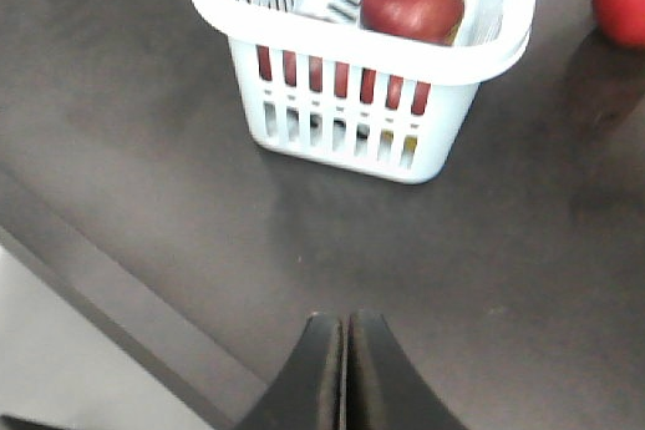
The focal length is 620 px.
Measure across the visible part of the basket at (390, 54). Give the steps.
Physical size ≈ 17.2 cm
Edges: (232, 54), (521, 54)
Size in the image = 521 - 232 = 289 px
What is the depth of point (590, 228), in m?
0.453
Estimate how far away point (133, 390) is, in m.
0.995
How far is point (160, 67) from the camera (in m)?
0.518
